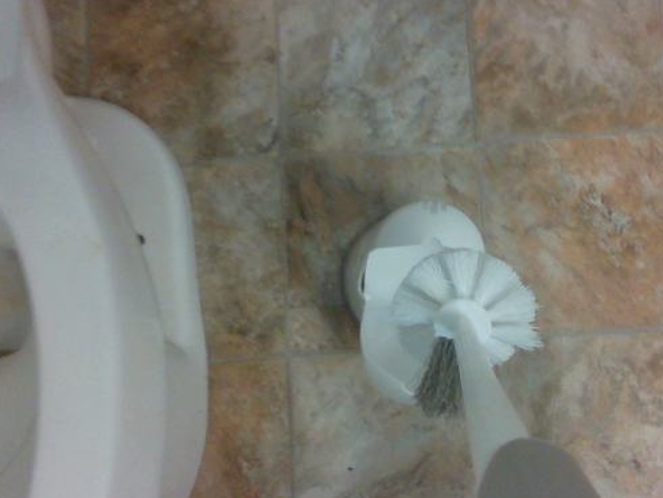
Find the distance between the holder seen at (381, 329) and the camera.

The depth is 0.645 meters.

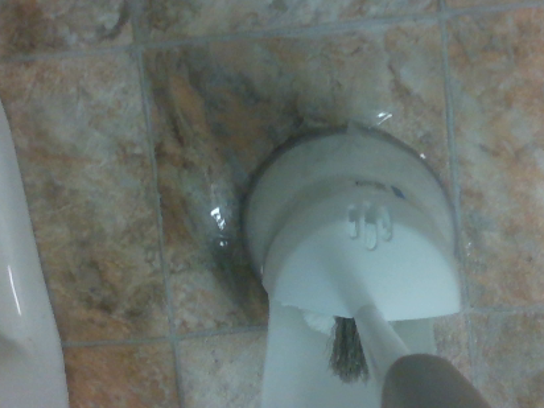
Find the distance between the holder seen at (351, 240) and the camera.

The depth is 0.357 meters.

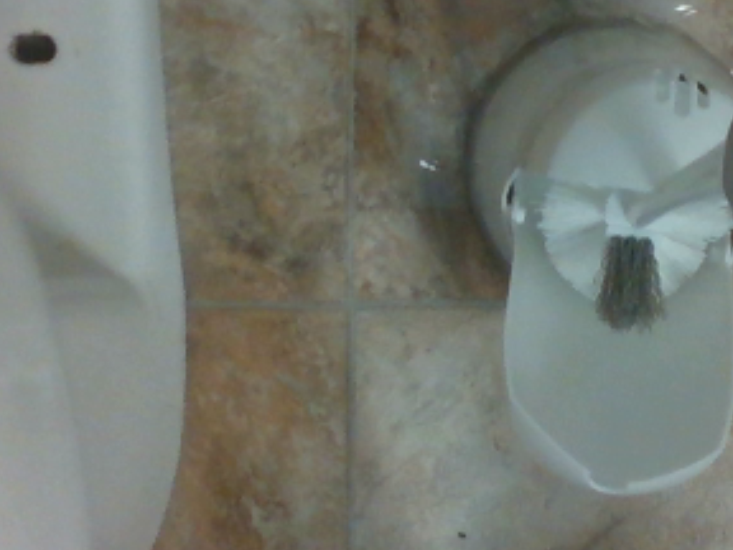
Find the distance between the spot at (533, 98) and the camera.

The depth is 0.649 meters.

